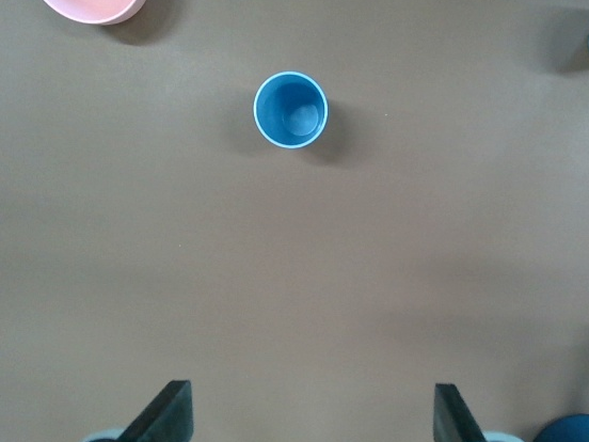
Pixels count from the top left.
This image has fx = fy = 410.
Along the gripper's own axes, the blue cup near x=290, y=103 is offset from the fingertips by 0.054 metres to the left, 0.196 metres up and 0.391 metres forward.
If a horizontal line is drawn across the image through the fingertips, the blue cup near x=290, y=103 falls above it.
